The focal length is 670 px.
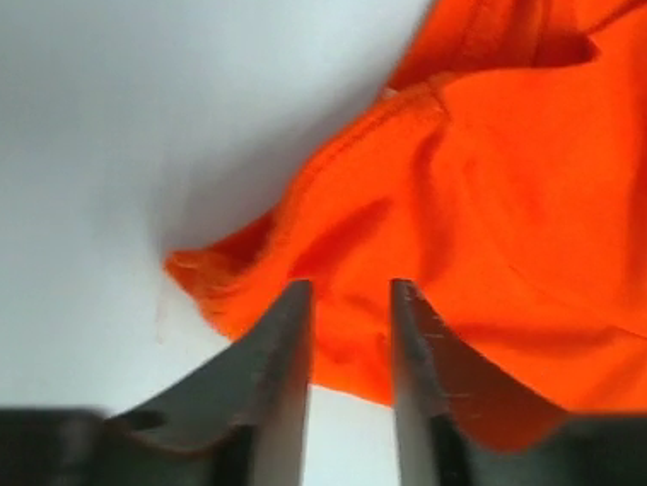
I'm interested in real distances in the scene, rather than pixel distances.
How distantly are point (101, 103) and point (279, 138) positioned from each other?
0.054 m

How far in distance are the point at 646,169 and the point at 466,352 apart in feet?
0.614

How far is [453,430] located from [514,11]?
18.9 cm

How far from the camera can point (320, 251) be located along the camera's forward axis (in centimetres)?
21.0

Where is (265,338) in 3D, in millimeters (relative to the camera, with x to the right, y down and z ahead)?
(-9, 15, 109)

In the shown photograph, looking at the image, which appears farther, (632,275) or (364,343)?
(632,275)

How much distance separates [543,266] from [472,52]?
82mm

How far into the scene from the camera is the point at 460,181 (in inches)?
8.56

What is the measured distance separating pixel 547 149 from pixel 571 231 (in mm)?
35

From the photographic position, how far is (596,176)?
243mm

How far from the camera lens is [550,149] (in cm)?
22.9

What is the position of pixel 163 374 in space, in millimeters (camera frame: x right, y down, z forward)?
(-51, 41, 217)

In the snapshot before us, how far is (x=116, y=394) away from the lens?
21.3cm

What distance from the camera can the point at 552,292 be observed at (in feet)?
0.812

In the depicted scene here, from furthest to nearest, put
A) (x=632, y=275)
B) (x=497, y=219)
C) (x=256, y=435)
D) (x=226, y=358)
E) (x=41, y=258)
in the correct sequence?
(x=632, y=275) → (x=497, y=219) → (x=41, y=258) → (x=226, y=358) → (x=256, y=435)

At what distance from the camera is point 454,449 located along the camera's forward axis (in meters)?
0.064

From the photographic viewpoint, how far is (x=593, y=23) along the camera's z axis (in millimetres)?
235

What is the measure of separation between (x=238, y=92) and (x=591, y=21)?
0.132 m

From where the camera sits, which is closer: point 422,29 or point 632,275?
point 422,29

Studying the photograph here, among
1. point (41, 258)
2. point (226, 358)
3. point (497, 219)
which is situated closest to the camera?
point (226, 358)

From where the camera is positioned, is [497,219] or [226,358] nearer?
[226,358]

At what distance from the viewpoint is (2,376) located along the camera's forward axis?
200 mm

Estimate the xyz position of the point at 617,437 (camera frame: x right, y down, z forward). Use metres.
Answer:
(0.015, 0.010, 0.034)
